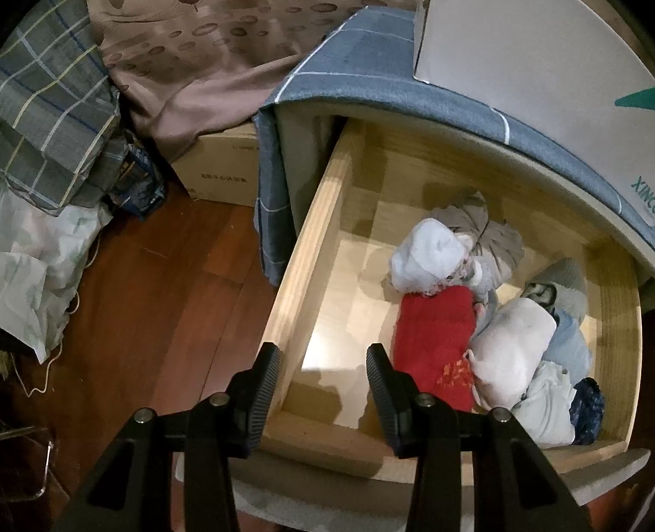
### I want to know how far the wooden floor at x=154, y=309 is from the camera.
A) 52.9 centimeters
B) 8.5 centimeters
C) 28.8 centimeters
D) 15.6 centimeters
A

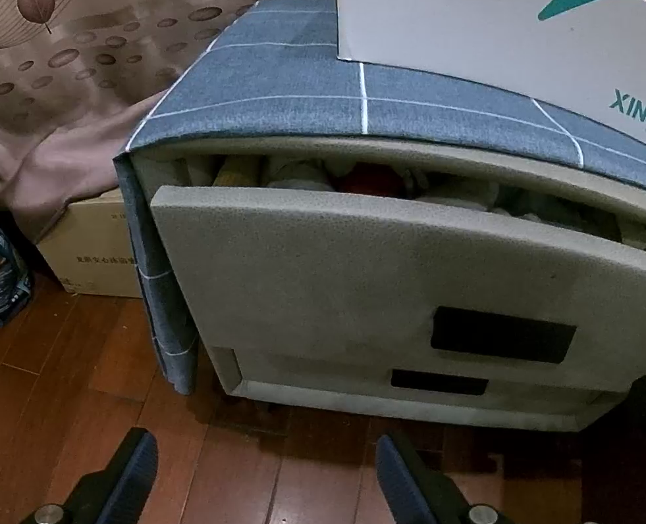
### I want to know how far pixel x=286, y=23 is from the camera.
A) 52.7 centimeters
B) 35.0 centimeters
B

